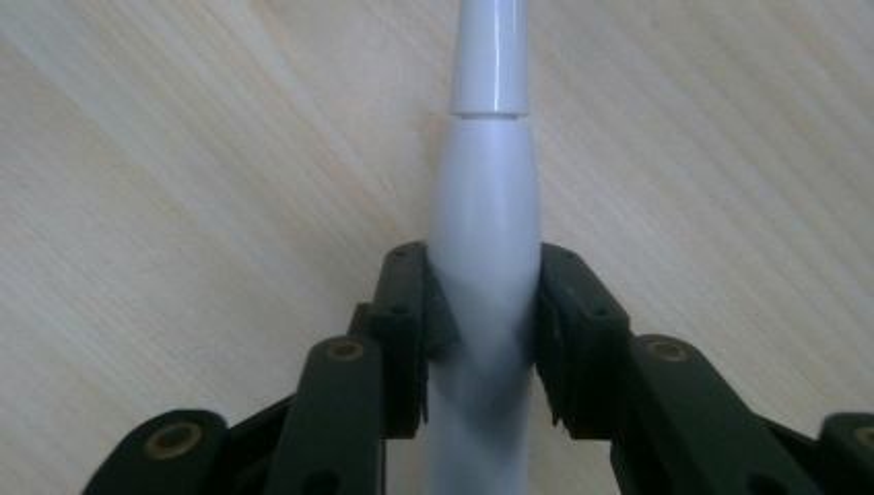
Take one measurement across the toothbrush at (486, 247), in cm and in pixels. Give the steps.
Physical span ≈ 2.2 cm
Opposite edges: (427, 247), (539, 247)
Span in the image = 539 − 427 = 112 px
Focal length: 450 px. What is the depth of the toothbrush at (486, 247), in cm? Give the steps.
Depth = focal length × physical span / span in the image = 450 × 2.2 / 112 = 8.8 cm
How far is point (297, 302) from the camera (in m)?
0.134
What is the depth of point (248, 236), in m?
0.132
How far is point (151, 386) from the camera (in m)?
0.134
